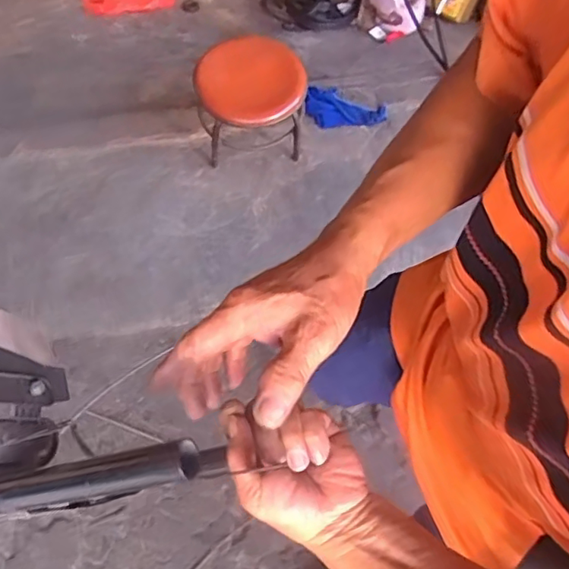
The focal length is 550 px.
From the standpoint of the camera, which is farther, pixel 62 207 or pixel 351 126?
pixel 351 126

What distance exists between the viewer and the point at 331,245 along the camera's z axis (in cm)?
35.1

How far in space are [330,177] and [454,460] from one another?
3.487 feet

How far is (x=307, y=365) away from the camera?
12.49 inches

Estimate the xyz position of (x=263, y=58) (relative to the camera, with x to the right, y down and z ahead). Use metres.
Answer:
(-0.055, -0.558, 1.367)

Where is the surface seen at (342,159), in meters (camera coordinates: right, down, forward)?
(0.157, -0.347, 1.568)

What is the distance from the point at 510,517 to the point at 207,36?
1.86 metres

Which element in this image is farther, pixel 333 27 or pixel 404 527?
pixel 333 27

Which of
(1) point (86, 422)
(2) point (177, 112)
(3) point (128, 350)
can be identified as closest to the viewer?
(1) point (86, 422)

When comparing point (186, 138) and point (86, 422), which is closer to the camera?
point (86, 422)

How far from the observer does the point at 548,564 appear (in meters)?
0.41

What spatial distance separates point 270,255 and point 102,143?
57.3 cm

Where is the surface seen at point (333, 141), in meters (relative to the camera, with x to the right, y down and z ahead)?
(0.134, -0.405, 1.592)

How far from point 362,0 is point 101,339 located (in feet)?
4.67

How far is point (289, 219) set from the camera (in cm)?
148.0

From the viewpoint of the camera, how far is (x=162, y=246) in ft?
4.76

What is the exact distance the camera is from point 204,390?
0.37 metres

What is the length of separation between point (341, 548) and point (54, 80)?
1661mm

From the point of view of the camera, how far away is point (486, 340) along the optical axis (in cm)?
37.0

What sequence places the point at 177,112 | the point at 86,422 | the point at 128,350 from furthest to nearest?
the point at 177,112 > the point at 128,350 > the point at 86,422

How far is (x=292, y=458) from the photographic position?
0.39 meters

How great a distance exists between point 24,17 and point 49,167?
774 millimetres

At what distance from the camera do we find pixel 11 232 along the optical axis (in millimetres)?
1418
